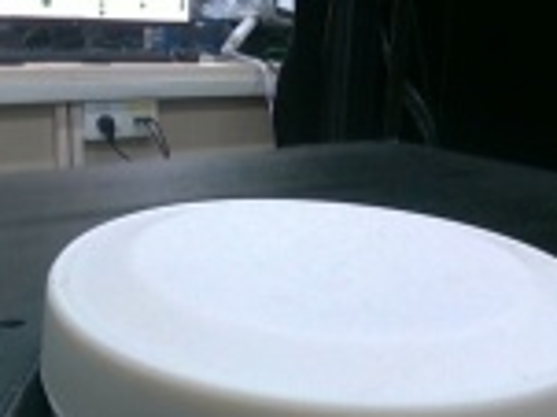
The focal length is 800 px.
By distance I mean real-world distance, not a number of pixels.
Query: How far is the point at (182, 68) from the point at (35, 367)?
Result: 1.722m
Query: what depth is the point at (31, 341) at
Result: 0.089m
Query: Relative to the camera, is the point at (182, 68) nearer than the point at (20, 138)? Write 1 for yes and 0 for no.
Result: 0
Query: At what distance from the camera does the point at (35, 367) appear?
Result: 0.083m
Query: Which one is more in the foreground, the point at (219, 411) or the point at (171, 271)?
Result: the point at (219, 411)
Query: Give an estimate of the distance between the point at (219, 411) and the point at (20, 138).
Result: 1.552m
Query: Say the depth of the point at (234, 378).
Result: 0.063m
